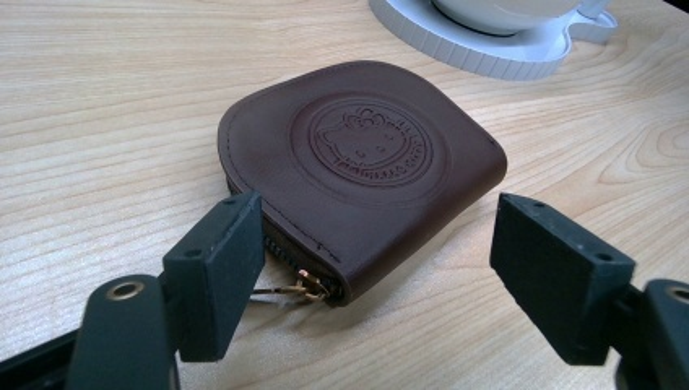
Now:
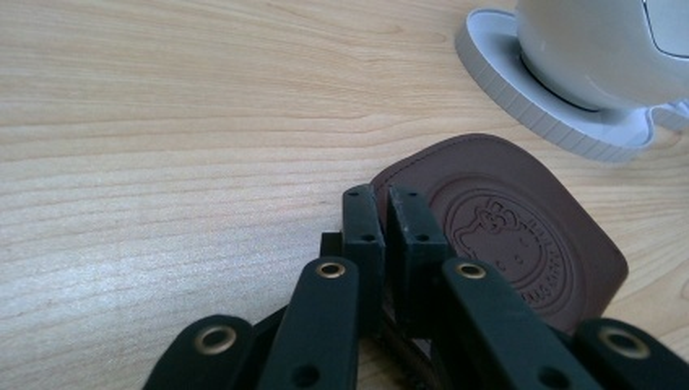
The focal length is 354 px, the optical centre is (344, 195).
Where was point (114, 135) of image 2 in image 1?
[30, 131]
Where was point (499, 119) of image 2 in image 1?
[415, 60]
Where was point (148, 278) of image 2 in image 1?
[75, 240]
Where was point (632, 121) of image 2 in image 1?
[550, 38]
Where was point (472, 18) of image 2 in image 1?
out of view
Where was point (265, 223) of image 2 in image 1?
[183, 181]
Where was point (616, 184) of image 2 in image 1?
[537, 97]
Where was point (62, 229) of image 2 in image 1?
out of view
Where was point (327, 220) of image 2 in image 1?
hidden
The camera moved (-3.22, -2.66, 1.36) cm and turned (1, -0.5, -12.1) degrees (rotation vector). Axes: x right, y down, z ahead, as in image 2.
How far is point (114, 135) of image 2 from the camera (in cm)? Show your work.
Match in image 1: (30, 131)
Lens distortion: small
Without the rotation = (30, 131) rotated by (-1, 0.5, 12.1) degrees = (56, 75)
Parallax in y = 75 - 135 = -60 px
Pixels from centre = 75 - 195 = -120 px
Depth = (focal length · move down - pixels from centre · move ahead) / parallax = (354 · (-2.66) - (-120) · 1.36) / (-60) = (-941.64 - (-163.2)) / (-60) = -778.44 / (-60) = 13.0 cm
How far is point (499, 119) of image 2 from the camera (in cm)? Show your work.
Match in image 1: (415, 60)
Lens distortion: small
Without the rotation = (415, 60) rotated by (-1, 0.5, 12.1) degrees = (444, 85)
Parallax in x = 444 - 499 = -55 px
Pixels from centre = 444 - 344 = 100 px
Depth = (focal length · move right - pixels from centre · move ahead) / parallax = (354 · (-3.22) - 100 · 1.36) / (-55) = (-1139.88 - 136) / (-55) = -1275.88 / (-55) = 23.2 cm
